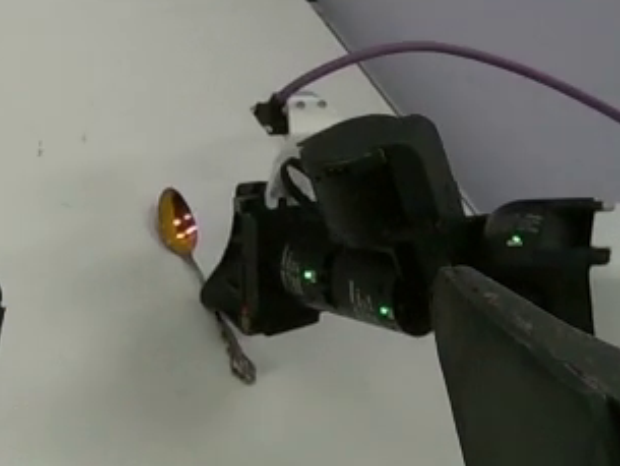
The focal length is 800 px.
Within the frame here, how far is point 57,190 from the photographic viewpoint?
1.928ft

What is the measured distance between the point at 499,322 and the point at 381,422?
529mm

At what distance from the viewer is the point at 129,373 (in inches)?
20.79

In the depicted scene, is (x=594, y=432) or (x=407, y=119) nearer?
(x=594, y=432)

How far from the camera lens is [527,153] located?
0.896 m

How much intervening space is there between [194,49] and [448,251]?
0.463 metres

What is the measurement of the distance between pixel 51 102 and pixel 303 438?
334 millimetres

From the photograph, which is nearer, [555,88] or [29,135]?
[29,135]

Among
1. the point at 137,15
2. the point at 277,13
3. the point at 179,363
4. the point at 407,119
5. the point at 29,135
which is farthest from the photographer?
the point at 277,13

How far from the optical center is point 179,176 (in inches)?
26.36

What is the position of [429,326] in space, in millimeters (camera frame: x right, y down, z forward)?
(66, 51, 452)

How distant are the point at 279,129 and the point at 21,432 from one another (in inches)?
9.48

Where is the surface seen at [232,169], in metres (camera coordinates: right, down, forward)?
(-0.070, -0.057, 0.710)

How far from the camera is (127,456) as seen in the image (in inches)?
19.40

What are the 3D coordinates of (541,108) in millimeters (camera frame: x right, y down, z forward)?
(249, -135, 875)

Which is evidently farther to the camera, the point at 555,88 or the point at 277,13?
the point at 277,13

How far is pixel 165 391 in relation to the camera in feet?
1.761

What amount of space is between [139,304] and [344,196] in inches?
8.57

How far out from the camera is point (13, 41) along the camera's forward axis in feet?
2.152

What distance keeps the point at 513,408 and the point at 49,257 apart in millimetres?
484

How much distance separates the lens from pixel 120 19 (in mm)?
757

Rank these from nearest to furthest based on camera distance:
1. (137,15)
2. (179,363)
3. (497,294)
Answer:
(497,294) < (179,363) < (137,15)

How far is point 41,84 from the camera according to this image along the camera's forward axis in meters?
0.644
